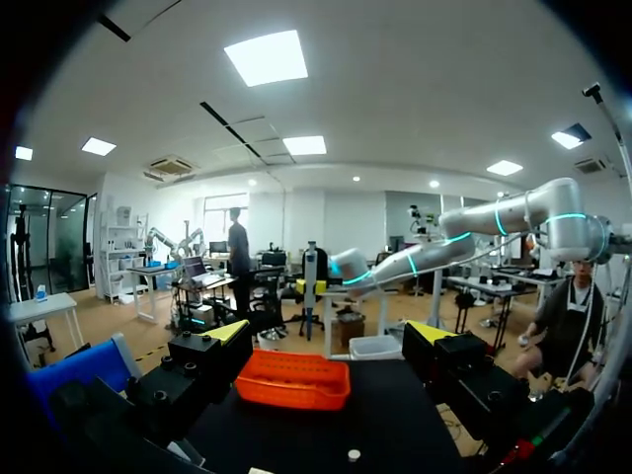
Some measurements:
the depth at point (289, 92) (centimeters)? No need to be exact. roughly 167 cm
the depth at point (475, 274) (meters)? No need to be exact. roughly 3.63 m
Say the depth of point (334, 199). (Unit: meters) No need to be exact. roughly 5.21 m
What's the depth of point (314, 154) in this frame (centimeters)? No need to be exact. roughly 335 cm
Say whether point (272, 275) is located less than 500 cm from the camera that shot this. yes
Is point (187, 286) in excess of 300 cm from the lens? no
